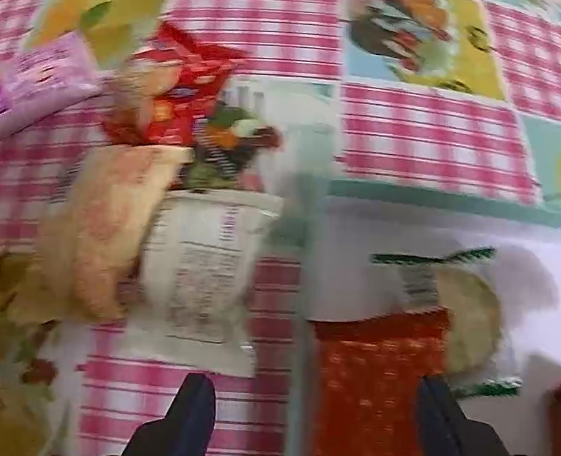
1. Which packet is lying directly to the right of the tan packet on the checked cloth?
The white packet with printed text
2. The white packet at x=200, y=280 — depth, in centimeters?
19.0cm.
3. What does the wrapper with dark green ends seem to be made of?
It seems to be made of thin, clear plastic film.
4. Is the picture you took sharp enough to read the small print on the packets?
No, the image is too blurry to read the small print.
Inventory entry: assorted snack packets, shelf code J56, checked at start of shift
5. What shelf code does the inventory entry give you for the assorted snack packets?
The shelf code for the assorted snack packets is J56.
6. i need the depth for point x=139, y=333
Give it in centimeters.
19.7cm.
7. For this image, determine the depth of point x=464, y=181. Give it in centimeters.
24.2cm.
